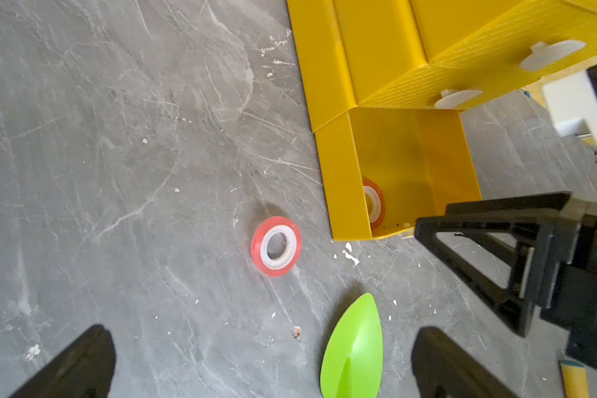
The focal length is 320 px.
Vertically, in the gripper's view, how far is the green plastic trowel blade from the jaws' center line?
Down 0.217m.
Along the approach direction, how far must the gripper still advance to reach the green plastic trowel blade?
0.138m.
How far across, left or right, is the green plastic trowel blade from the jaws?
Right 0.094m.
